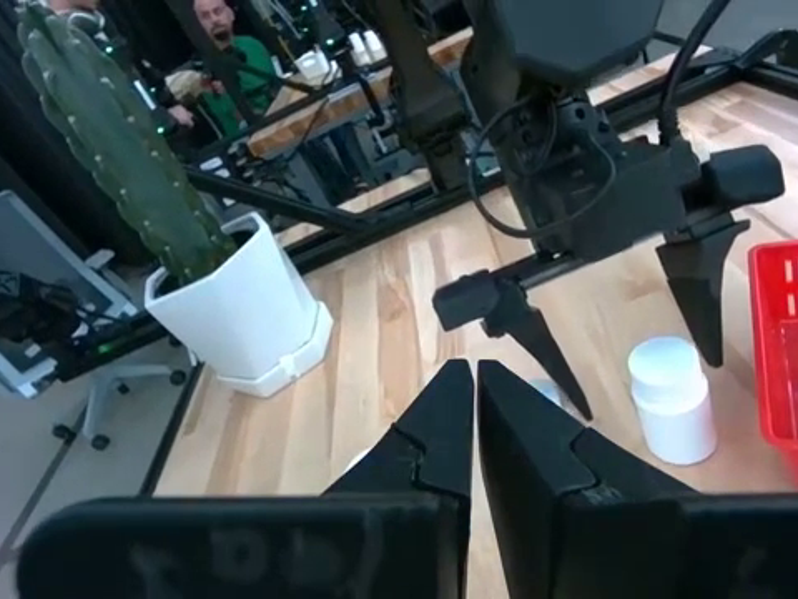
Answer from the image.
The real-world width of the white cap at (670,385) is close to 3.7 cm.
The segment joining the white cap at (670,385) and the cactus at (97,113) has a length of 44.4 cm.
